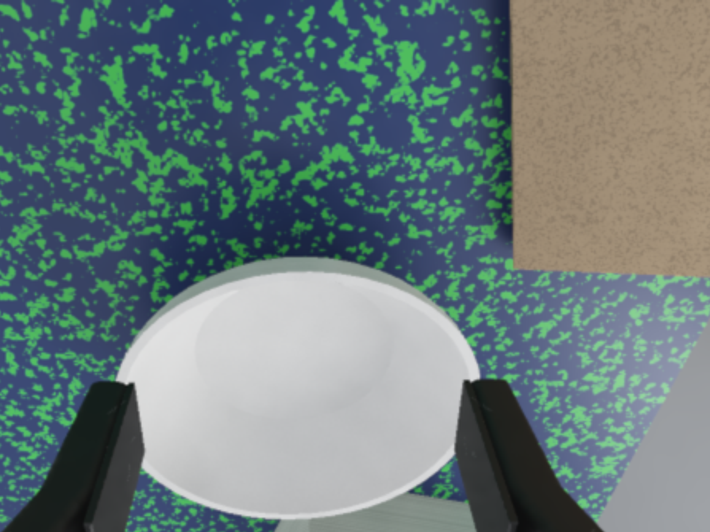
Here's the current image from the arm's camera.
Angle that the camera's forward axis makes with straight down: 38°
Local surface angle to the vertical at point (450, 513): 0°
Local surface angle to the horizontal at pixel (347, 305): 0°
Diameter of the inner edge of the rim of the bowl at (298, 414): 9.7 centimeters
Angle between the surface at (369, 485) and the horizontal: 73°
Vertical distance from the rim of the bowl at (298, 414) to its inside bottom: 2.4 centimeters
